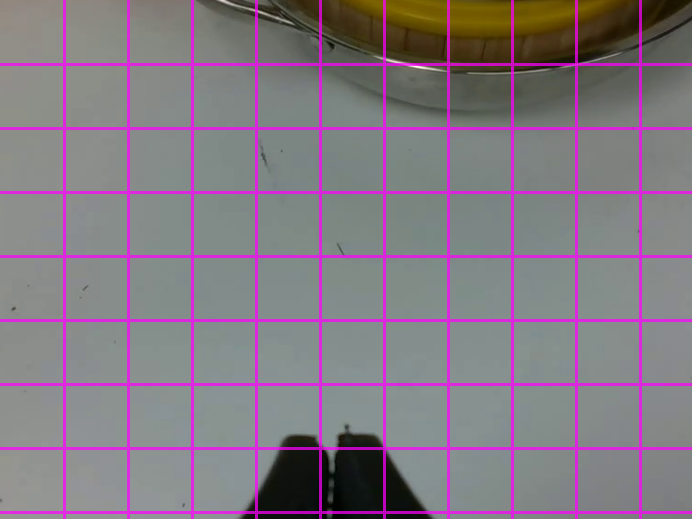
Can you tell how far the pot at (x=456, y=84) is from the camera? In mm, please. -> about 379mm
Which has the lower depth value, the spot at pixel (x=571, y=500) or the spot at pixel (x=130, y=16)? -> the spot at pixel (x=571, y=500)
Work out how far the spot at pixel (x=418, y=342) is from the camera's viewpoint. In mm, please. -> about 377mm
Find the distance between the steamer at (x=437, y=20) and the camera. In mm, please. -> about 371mm
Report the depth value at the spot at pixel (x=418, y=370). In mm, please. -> about 371mm
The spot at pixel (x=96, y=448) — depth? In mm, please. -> about 354mm
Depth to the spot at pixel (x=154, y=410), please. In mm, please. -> about 362mm
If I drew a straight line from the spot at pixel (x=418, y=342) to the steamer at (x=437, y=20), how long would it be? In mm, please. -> about 142mm
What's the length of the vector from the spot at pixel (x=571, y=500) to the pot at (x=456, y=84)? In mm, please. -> about 185mm
